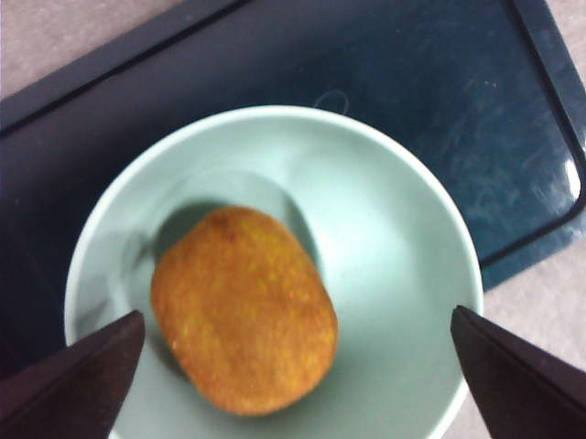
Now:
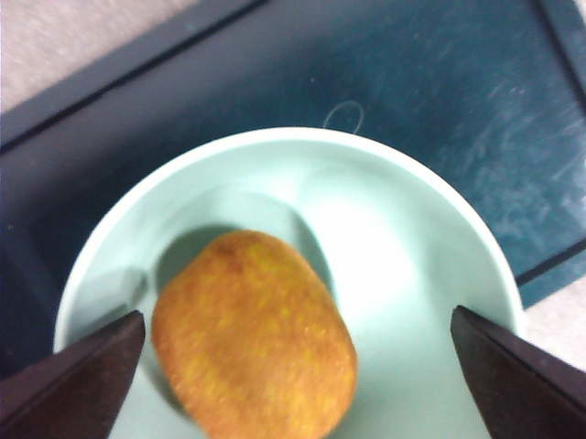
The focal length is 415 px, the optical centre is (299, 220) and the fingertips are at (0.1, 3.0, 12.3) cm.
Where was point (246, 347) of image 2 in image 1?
[238, 306]
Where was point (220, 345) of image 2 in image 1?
[213, 305]
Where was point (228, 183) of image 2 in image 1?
[222, 161]
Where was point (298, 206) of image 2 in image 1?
[288, 184]
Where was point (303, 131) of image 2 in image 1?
[292, 109]
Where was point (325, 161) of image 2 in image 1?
[313, 139]
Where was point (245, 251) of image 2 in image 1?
[237, 222]
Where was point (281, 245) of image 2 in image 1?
[270, 218]
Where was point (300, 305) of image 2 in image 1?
[287, 271]
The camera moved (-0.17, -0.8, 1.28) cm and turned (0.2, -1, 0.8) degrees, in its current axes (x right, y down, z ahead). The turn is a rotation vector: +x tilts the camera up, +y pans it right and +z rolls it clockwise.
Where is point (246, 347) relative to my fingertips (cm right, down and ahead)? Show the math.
Match in image 1: (238, 306)
Lens distortion: small
With the camera's turn undone = (238, 306) rotated by (-0.2, 1, -0.8) degrees = (247, 308)
Parallax in y = 308 - 347 = -39 px
Pixels from centre = 308 - 220 = 88 px
Depth = (focal length · move down - pixels from centre · move ahead) / parallax = (415 · (-0.8) - 88 · 1.28) / (-39) = (-332 - 112.64) / (-39) = -444.64 / (-39) = 11.4 cm
Right of the camera = (x - centre x) · depth / focal length = (246 - 299) · 11.4 / 415 = -1.5 cm
Down from the camera = (y - centre y) · depth / focal length = (347 - 220) · 11.4 / 415 = 3.5 cm
From the fingertips = (right, down, depth) - fingertips = (-1.5, 3.5, 11.4) - (0.1, 3.0, 12.3) = (-1.6, 0.5, -0.9) cm
Between the fingers? yes
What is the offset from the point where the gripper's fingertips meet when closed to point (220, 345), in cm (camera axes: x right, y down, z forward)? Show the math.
Match in image 1: (213, 305)
Lens distortion: small
With the camera's turn undone = (213, 305) rotated by (-0.2, 1, -0.8) degrees = (222, 307)
Parallax in y = 307 - 345 = -38 px
Pixels from centre = 307 - 220 = 87 px
Depth = (focal length · move down - pixels from centre · move ahead) / parallax = (415 · (-0.8) - 87 · 1.28) / (-38) = (-332 - 111.36) / (-38) = -443.36 / (-38) = 11.7 cm
Right of the camera = (x - centre x) · depth / focal length = (220 - 299) · 11.7 / 415 = -2.2 cm
Down from the camera = (y - centre y) · depth / focal length = (345 - 220) · 11.7 / 415 = 3.5 cm
From the fingertips = (right, down, depth) - fingertips = (-2.2, 3.5, 11.7) - (0.1, 3.0, 12.3) = (-2.3, 0.5, -0.6) cm
Between the fingers? maybe
